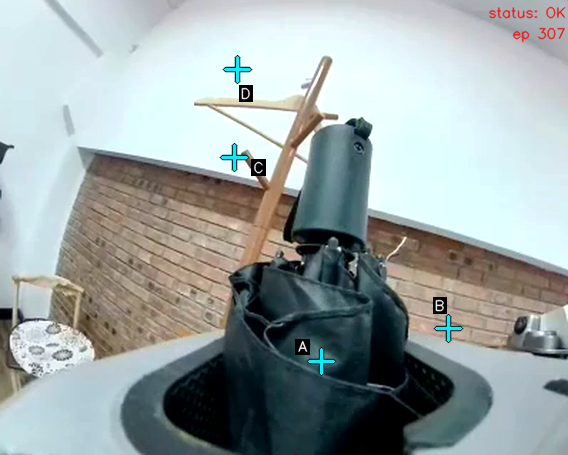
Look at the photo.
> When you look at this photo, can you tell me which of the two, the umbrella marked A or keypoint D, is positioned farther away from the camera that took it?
keypoint D
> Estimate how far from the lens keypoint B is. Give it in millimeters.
652 mm
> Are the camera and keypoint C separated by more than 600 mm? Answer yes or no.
yes
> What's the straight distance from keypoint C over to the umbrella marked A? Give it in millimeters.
876 mm
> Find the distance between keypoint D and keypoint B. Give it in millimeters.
1553 mm
